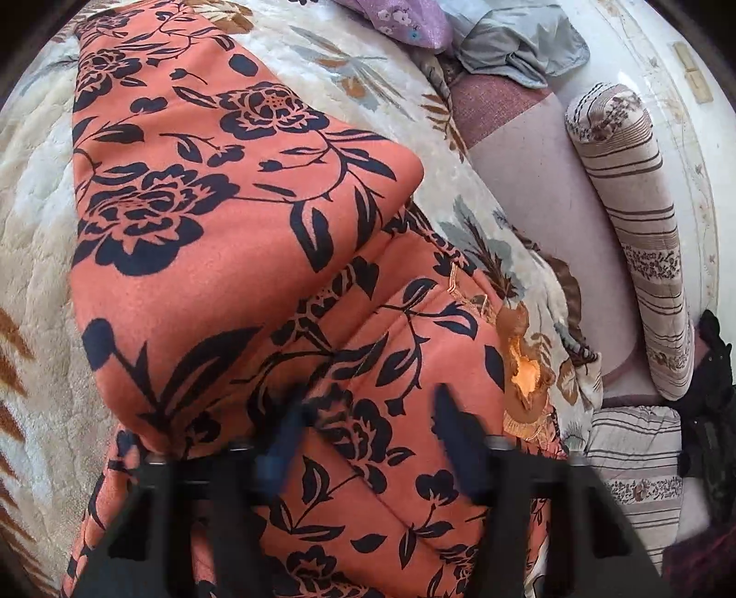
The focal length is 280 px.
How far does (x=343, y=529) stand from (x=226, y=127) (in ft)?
0.728

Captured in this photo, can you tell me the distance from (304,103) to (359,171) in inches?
3.74

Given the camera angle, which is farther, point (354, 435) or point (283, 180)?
point (354, 435)

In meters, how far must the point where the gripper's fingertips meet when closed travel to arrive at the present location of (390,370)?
0.022

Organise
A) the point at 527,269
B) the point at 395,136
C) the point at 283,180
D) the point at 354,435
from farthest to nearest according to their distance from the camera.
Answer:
the point at 527,269 > the point at 395,136 > the point at 354,435 > the point at 283,180

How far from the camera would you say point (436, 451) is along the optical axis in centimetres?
14.8

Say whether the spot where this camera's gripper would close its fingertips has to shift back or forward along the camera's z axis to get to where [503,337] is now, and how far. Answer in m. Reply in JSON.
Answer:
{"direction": "forward", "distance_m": 0.105}

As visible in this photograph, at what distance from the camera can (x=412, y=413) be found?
0.144 metres

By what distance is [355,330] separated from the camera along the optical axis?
148mm

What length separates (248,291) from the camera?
6.8 centimetres

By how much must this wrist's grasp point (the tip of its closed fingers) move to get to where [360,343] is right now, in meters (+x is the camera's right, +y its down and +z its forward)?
(-0.003, -0.021, 0.015)

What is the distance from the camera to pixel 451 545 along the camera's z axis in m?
0.131

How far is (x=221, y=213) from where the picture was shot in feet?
0.251

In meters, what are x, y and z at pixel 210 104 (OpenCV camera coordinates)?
(-0.088, -0.120, 0.107)

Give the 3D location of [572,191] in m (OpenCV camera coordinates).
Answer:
(0.336, -0.205, 0.337)

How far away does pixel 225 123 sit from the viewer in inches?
4.46

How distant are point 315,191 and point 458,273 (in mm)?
146

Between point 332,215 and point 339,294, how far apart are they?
54 mm

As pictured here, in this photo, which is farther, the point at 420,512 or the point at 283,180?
the point at 420,512

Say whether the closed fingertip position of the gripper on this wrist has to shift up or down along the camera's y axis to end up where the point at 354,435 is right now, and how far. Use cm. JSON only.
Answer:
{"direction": "down", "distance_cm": 2.4}

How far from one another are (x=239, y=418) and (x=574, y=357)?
1.866ft

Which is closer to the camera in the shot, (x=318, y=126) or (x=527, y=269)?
(x=318, y=126)

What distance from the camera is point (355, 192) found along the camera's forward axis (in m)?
0.103

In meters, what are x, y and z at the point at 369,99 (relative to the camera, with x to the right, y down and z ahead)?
(0.002, -0.215, 0.219)

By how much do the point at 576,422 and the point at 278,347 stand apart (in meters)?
0.603

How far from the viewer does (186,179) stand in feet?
0.302

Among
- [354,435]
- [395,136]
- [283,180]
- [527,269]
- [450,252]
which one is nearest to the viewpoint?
[283,180]
